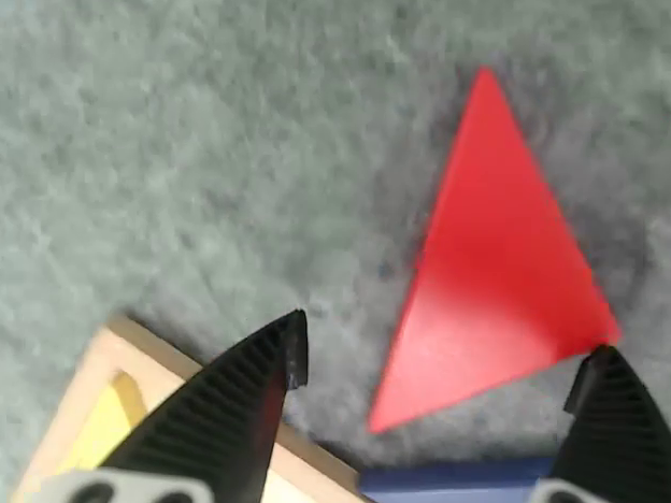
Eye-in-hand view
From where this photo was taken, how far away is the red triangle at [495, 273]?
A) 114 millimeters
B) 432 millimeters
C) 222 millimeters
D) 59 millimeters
A
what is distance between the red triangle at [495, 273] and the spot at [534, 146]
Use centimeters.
2.9 centimeters
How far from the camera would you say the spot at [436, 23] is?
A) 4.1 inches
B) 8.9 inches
A
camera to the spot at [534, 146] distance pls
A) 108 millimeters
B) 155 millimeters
A
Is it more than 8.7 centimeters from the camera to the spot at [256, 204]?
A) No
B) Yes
B
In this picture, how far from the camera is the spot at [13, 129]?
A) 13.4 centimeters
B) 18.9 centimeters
A
